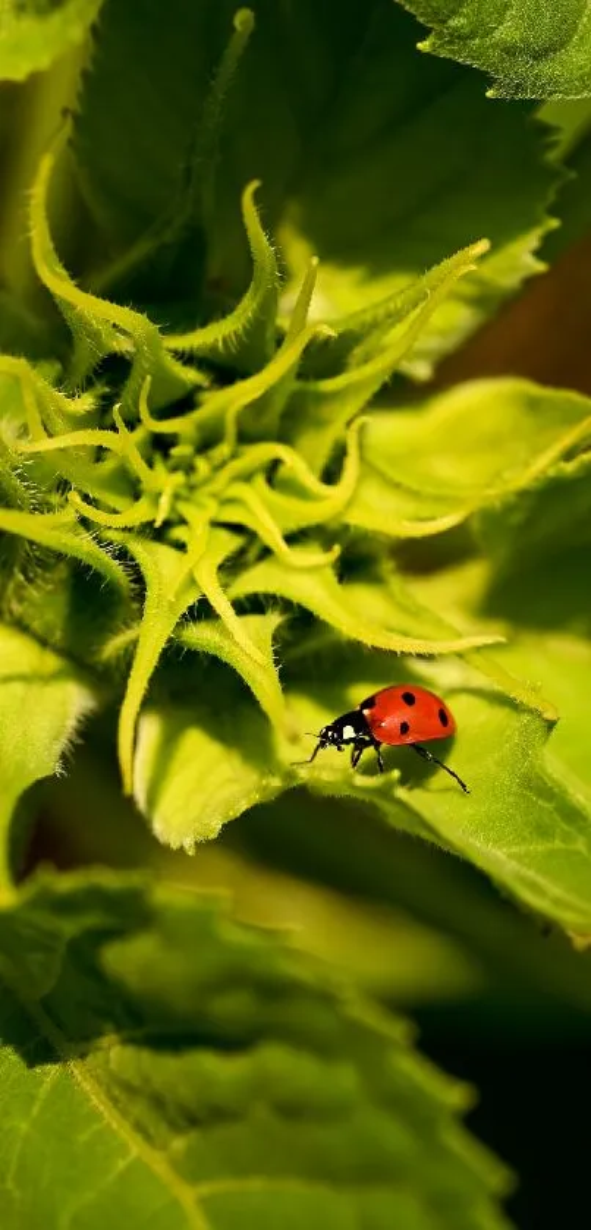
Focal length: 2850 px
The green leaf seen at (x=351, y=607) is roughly 0.3 centimeters across.
